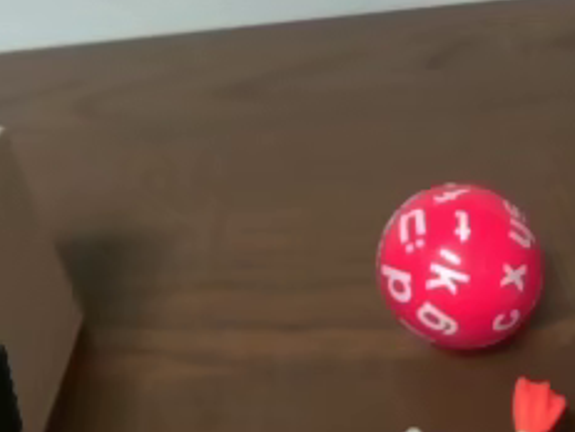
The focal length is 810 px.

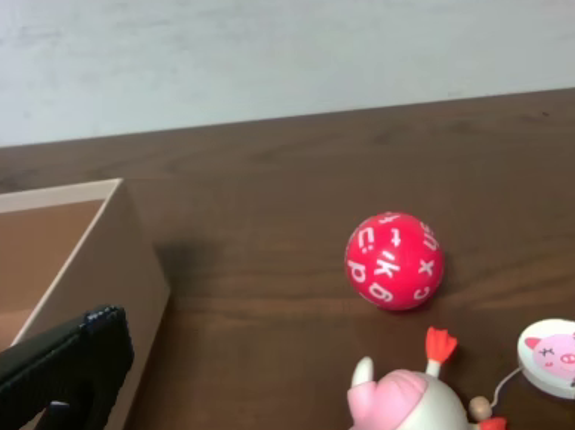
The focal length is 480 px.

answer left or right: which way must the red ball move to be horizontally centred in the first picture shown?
Left.
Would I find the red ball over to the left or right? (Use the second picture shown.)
Right.
